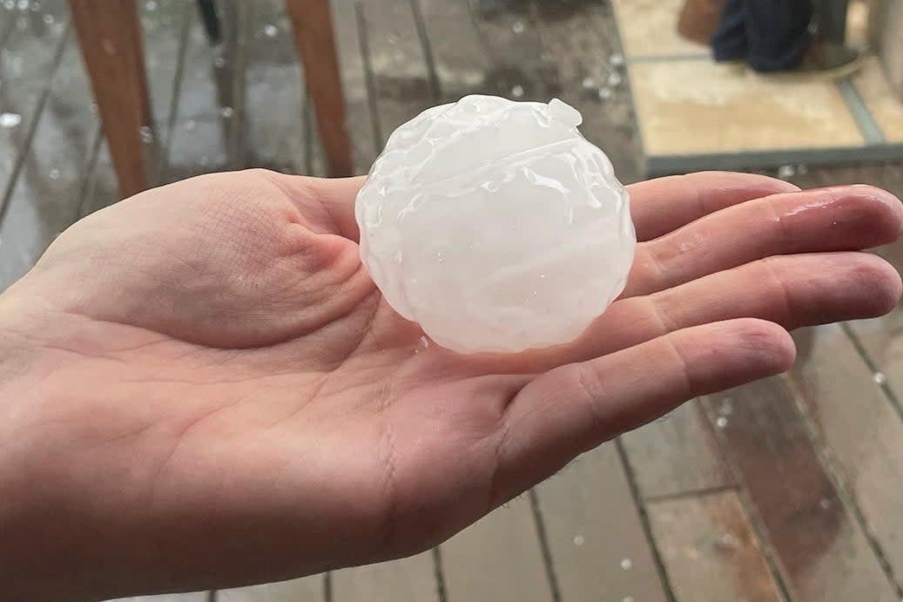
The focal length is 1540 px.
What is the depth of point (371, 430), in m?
0.975
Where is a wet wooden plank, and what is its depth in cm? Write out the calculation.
Pixel: (676, 455)
Opposite edges: (623, 446), (731, 472)
Size in the image = sqrt((731 - 623)^2 + (472 - 446)^2) = 111 px
True size ≈ 10.0 cm
Distance from the camera = focal length * true size / size in the image = 1540 * 10.0 / 111 = 138.7 cm
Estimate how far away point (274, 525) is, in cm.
94.4
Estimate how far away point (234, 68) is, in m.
1.925
